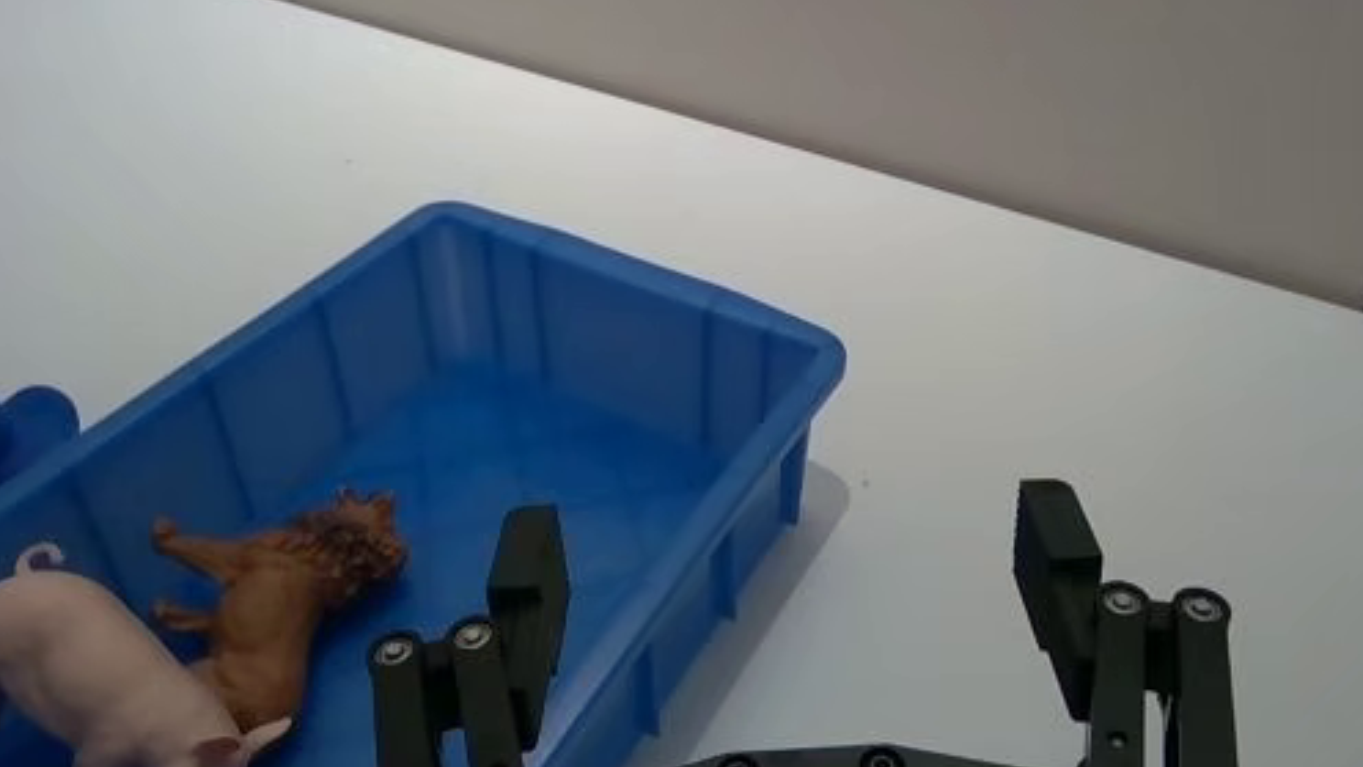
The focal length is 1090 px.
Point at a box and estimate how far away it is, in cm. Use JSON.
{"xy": [713, 325], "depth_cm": 37.6}
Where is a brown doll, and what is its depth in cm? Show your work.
Location: (273, 592)
Edge pixels: (270, 528), (300, 707)
Size in pixels = √((300 − 270)² + (707 − 528)²) = 181 px
Actual size ≈ 5.4 cm
Depth = focal length × actual size / size in pixels = 1090 × 5.4 / 181 = 32.5 cm
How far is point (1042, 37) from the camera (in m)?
0.516
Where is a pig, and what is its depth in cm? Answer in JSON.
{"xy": [92, 685], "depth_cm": 26.3}
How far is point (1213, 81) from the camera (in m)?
0.489
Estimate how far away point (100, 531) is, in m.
0.312
